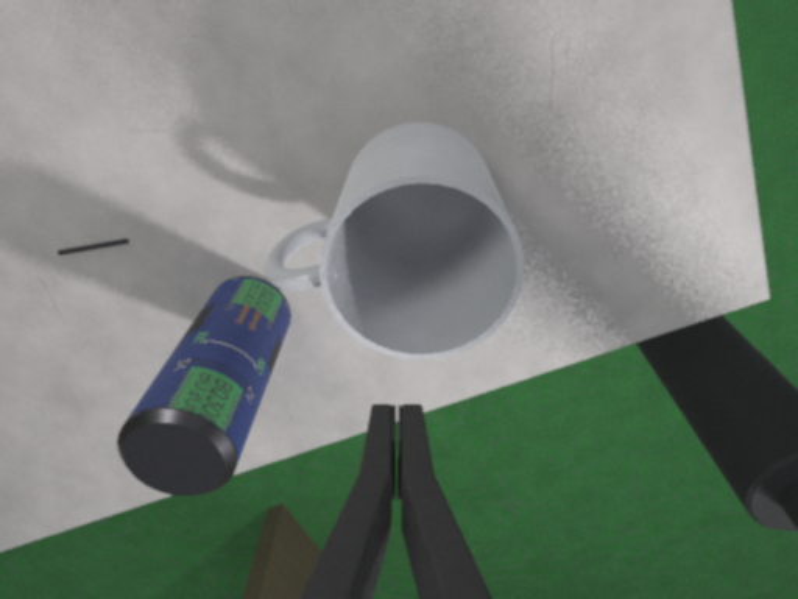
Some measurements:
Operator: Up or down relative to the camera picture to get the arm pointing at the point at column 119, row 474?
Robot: down
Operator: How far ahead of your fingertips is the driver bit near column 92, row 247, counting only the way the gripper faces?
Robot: 18 centimeters
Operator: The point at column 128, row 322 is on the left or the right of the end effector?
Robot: left
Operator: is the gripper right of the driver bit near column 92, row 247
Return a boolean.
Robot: true
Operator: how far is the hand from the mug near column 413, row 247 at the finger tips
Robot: 18 centimeters
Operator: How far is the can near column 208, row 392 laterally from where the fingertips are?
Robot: 9 centimeters to the left
